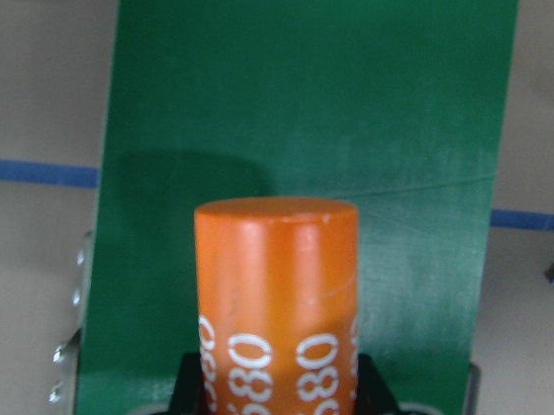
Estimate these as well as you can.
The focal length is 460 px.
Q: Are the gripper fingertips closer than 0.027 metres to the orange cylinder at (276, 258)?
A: No.
